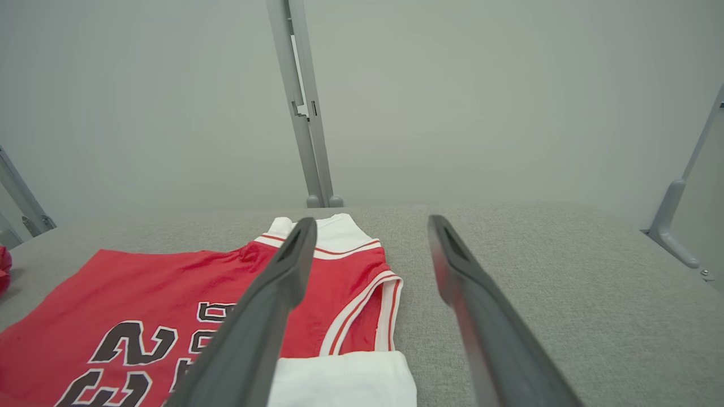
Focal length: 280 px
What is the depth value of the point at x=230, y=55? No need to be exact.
66 cm.
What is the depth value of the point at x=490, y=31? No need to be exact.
57 cm.
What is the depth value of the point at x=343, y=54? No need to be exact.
63 cm.
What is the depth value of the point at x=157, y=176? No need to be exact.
84 cm.
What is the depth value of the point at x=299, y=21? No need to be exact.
61 cm.
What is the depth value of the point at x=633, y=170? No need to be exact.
68 cm.
